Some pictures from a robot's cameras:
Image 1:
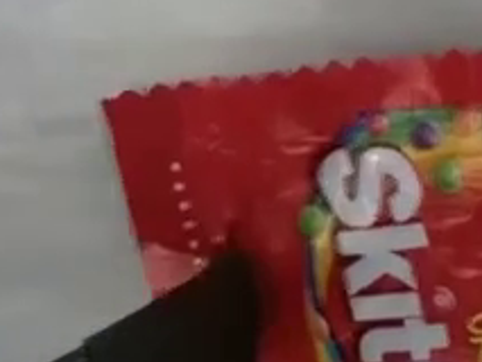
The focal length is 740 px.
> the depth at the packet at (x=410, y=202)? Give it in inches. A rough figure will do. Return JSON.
{"value_in": 3}
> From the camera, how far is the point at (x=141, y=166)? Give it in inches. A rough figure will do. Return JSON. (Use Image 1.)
{"value_in": 4}
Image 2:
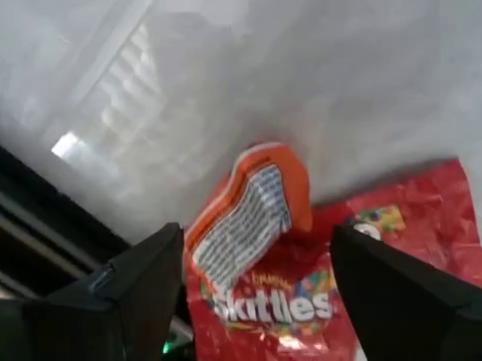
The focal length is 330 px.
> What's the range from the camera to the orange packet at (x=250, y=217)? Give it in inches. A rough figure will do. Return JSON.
{"value_in": 5}
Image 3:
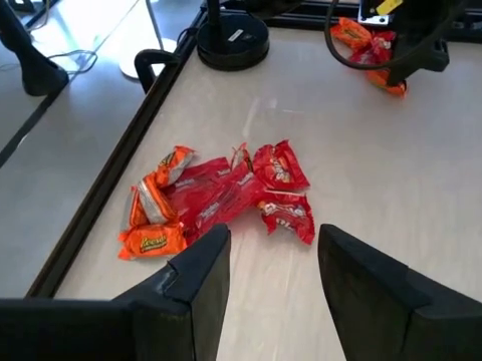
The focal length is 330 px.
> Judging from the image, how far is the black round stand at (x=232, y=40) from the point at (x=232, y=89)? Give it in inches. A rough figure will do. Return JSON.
{"value_in": 4}
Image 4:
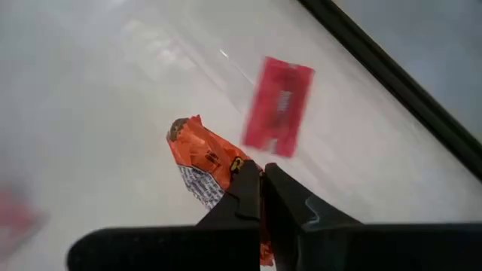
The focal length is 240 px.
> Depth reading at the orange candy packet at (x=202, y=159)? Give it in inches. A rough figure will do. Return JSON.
{"value_in": 4}
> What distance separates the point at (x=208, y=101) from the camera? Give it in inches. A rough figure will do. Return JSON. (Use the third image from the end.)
{"value_in": 5}
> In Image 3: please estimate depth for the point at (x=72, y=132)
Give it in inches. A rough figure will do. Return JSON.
{"value_in": 70}
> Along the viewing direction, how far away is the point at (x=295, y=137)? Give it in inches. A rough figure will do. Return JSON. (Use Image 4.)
{"value_in": 11}
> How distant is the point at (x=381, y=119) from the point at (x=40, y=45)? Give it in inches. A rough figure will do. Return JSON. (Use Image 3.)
{"value_in": 103}
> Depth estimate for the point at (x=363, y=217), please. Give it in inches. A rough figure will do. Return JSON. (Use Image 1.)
{"value_in": 3}
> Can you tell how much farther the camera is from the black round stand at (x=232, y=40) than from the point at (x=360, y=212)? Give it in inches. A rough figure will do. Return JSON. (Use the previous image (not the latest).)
{"value_in": 7}
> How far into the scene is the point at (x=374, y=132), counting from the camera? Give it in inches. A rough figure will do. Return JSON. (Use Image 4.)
{"value_in": 11}
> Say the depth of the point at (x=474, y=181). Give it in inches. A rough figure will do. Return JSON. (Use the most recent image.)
{"value_in": 10}
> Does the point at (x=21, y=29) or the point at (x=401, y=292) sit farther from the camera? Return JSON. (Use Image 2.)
{"value": "point at (x=21, y=29)"}
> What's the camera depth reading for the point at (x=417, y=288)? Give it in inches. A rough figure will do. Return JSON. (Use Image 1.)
{"value_in": 4}
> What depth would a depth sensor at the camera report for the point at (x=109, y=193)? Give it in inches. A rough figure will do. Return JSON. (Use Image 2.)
{"value_in": 6}
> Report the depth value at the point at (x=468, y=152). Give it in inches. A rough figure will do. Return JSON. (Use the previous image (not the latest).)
{"value_in": 17}
